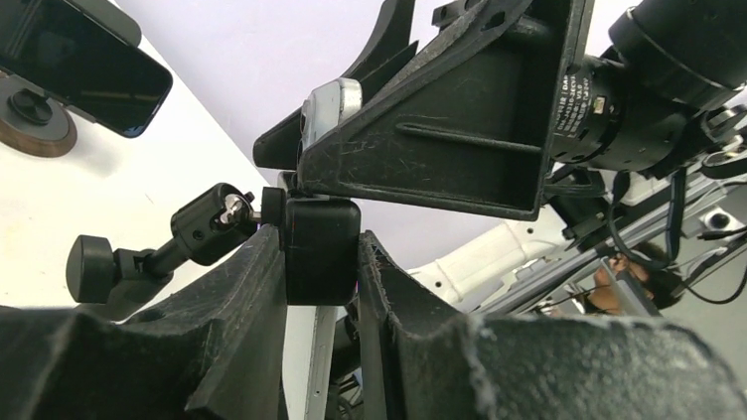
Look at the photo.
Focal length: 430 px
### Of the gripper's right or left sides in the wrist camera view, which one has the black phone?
left

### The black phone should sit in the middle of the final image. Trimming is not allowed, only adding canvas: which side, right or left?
left

